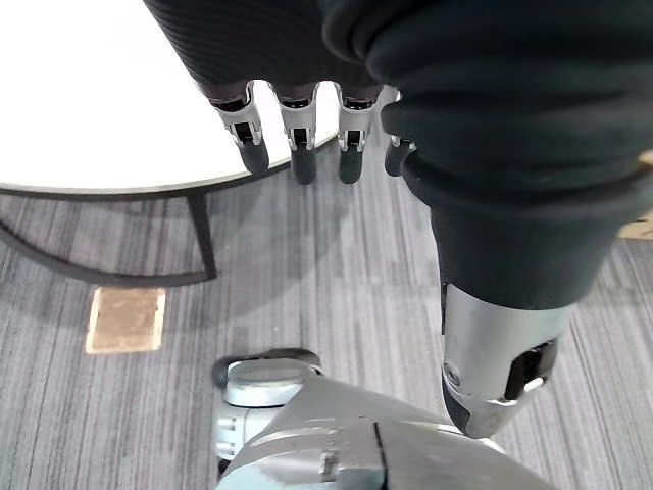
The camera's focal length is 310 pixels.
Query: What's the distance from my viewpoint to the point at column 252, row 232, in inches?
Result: 26.1 in
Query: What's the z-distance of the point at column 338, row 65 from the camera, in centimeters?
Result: 8.4 cm
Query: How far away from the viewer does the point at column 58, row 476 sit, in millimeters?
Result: 460 mm
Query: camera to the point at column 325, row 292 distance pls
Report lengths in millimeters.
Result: 665 mm
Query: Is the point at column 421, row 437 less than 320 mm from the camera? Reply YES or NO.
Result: YES
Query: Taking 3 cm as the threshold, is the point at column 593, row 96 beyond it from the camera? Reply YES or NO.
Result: YES
